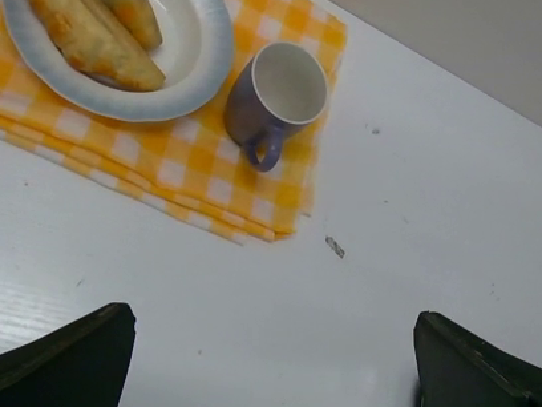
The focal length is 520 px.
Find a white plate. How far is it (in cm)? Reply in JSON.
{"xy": [193, 55], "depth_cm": 52.6}
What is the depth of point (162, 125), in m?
0.517
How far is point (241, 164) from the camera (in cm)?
55.3
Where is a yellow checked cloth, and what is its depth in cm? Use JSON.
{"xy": [181, 166], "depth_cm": 51.8}
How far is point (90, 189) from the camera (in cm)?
48.5
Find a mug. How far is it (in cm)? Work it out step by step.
Position in the image: (279, 95)
Opposite edges: (237, 141), (313, 56)
Span in pixels = sqrt((313 - 237)**2 + (141 - 56)**2) = 114 px
Physical span ~ 11.4 cm
Depth = focal length * physical span / span in pixels = 520 * 11.4 / 114 = 52.0 cm
